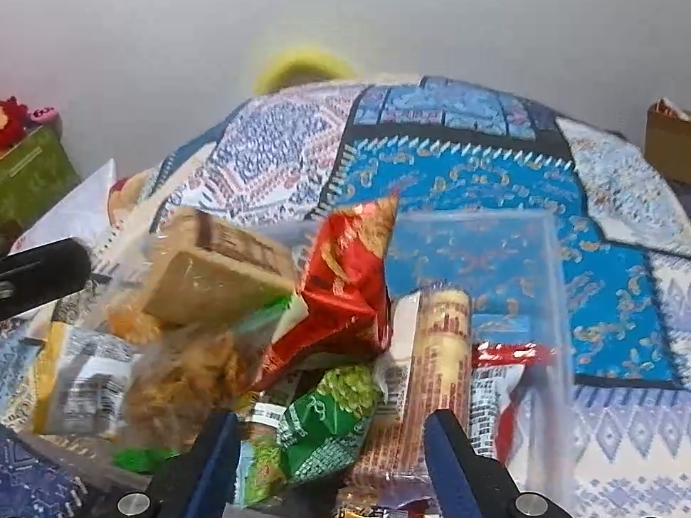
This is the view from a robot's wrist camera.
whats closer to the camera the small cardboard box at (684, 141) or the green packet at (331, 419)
the green packet

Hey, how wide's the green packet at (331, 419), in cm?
around 3.2 cm

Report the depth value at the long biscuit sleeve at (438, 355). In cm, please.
around 18.1 cm

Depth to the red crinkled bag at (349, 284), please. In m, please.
around 0.173 m

